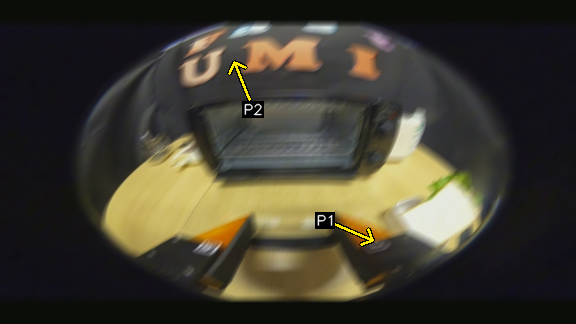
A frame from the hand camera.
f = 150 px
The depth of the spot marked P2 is 538 millimeters.
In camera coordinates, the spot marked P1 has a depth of 86 millimeters.
